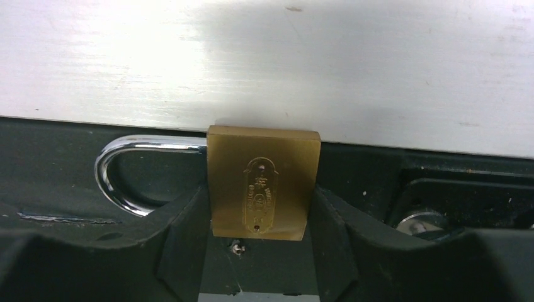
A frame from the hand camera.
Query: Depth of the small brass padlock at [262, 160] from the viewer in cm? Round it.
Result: About 12 cm from the camera.
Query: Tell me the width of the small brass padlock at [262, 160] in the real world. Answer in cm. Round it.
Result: Something like 5 cm.
